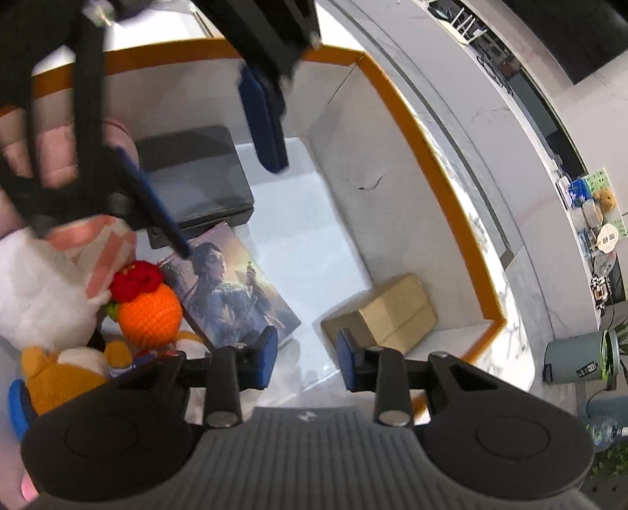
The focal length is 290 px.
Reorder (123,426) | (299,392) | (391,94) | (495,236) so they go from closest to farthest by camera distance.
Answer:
(123,426), (391,94), (299,392), (495,236)

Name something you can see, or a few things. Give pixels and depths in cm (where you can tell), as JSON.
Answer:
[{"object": "picture card", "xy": [232, 286]}, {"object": "dark flat case", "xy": [192, 173]}, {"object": "brown cardboard box", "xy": [397, 314], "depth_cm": 19.8}, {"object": "orange crochet ball", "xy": [149, 314]}]

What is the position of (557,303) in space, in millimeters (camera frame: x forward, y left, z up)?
(1135, -1299, -195)

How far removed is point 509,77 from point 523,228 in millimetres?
843

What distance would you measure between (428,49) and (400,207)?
154.2 cm

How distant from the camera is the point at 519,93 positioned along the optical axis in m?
1.071

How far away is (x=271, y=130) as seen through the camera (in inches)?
3.43

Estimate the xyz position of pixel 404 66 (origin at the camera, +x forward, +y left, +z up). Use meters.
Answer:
(1.193, -0.477, 1.021)

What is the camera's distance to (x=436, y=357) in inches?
3.45

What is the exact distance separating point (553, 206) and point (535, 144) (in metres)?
0.310

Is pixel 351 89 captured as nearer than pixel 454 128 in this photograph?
Yes

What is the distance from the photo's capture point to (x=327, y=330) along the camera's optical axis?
0.223m

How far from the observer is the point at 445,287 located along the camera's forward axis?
19.6cm

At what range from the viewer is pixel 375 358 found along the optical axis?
0.095m

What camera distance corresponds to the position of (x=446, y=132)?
3.750 ft

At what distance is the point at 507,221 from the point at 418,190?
1325 millimetres

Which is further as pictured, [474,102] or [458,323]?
[474,102]

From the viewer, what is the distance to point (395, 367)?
8.3cm
